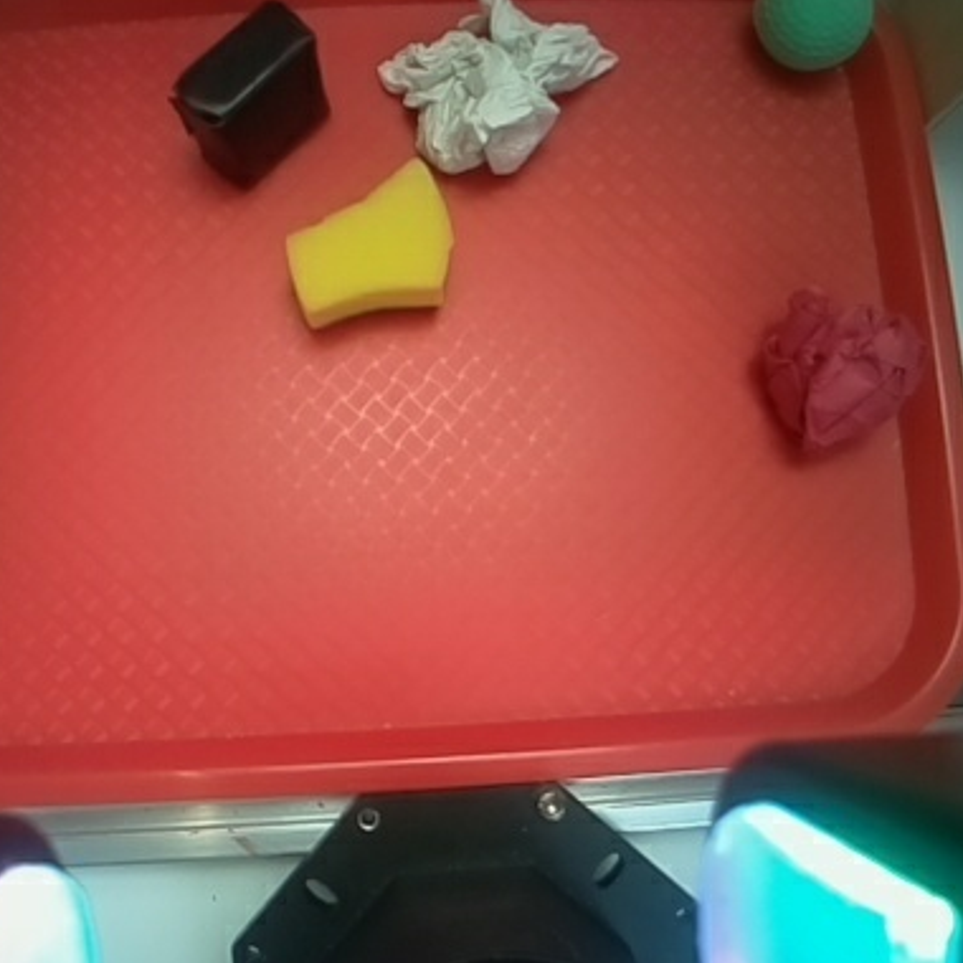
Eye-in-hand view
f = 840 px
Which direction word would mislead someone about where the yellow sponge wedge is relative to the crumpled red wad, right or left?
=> right
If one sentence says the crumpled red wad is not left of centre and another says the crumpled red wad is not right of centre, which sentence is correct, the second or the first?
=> the first
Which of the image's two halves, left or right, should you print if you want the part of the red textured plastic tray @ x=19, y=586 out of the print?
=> right
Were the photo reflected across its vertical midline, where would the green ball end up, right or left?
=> left
